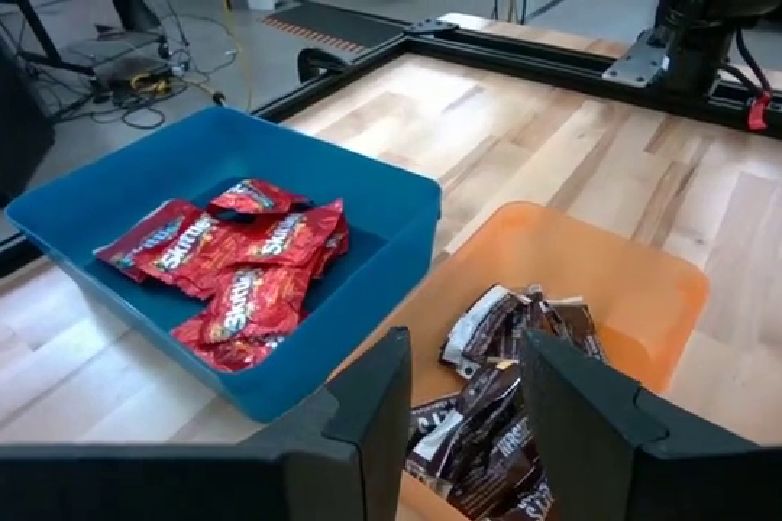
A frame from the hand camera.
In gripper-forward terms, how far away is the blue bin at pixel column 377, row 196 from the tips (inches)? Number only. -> 10.2
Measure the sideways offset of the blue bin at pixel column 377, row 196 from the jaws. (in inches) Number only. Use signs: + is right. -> -1.9
